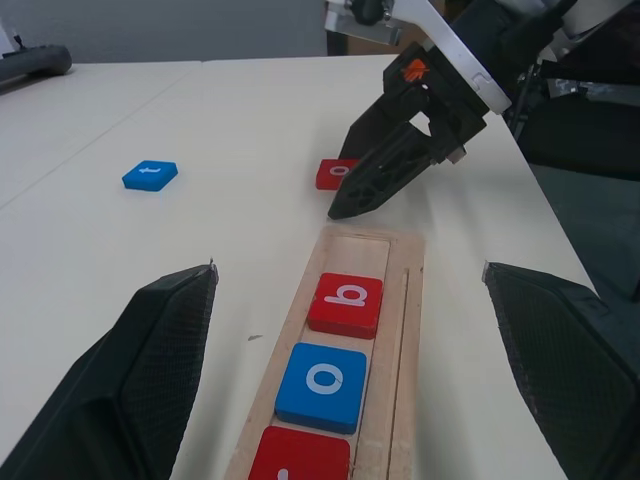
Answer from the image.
Operator: Which is the more distant of point x=511, y=201 and point x=399, y=326?
Robot: point x=511, y=201
Operator: Which one is closer up, point x=387, y=73 or point x=271, y=395?
Robot: point x=271, y=395
Operator: From this vantage point, how far off is point x=355, y=403 (centimetres)?
Robot: 13.4 cm
